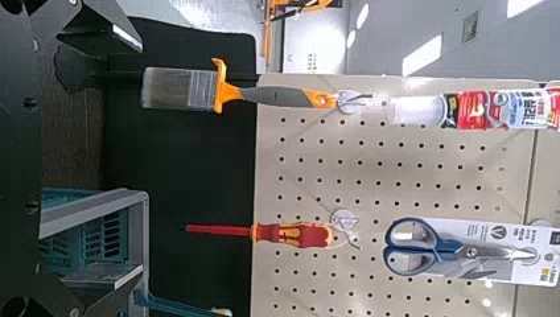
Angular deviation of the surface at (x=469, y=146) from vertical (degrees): 87°
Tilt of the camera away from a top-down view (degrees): 4°
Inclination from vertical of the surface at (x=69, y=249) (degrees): 61°
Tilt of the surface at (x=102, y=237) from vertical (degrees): 88°
